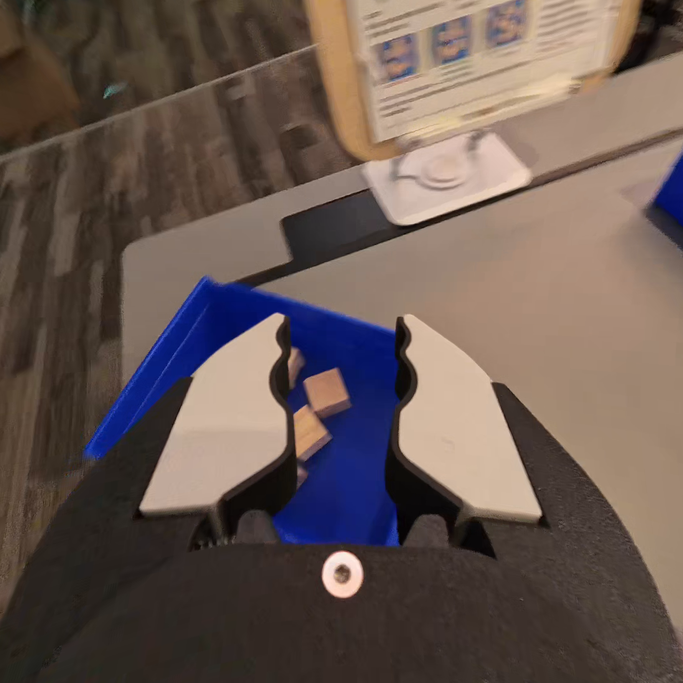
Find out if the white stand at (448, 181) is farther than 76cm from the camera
no
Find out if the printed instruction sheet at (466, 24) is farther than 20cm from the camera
yes
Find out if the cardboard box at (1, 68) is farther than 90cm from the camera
yes
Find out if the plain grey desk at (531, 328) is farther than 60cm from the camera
no
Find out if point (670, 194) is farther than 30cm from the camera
yes
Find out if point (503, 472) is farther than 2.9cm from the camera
yes
